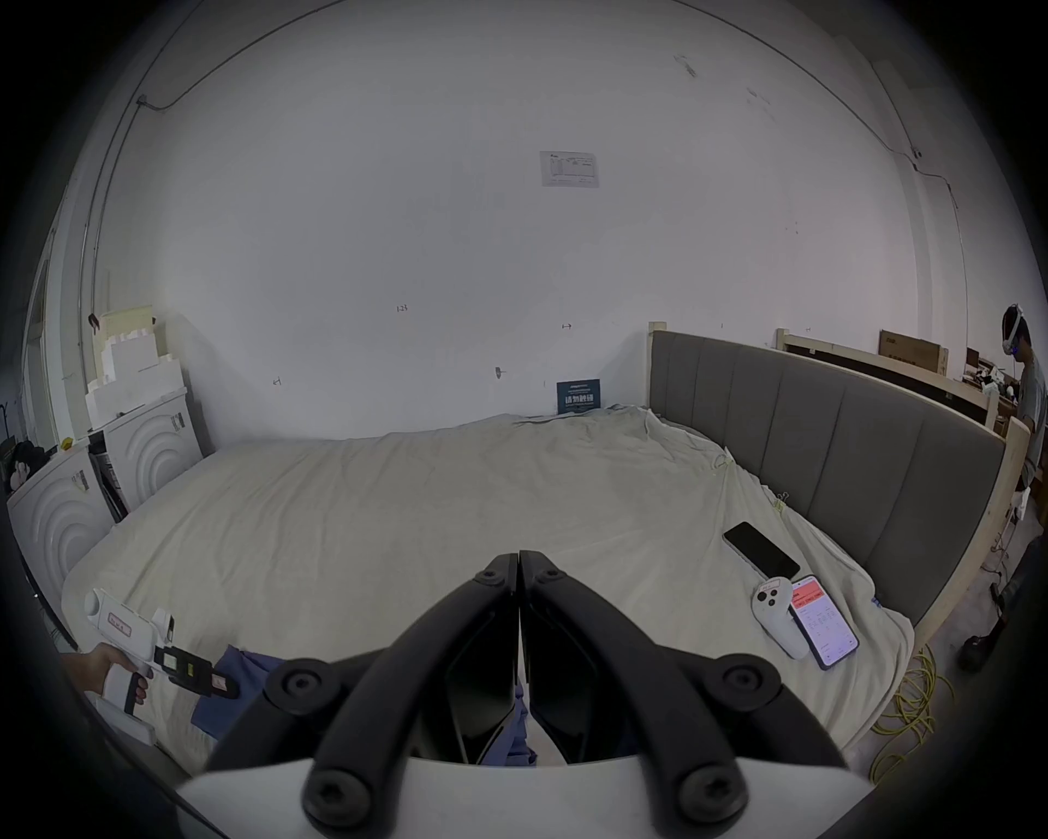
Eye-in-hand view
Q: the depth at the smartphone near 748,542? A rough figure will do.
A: Approximately 43 centimetres
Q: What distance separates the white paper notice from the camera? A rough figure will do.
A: Approximately 93 centimetres
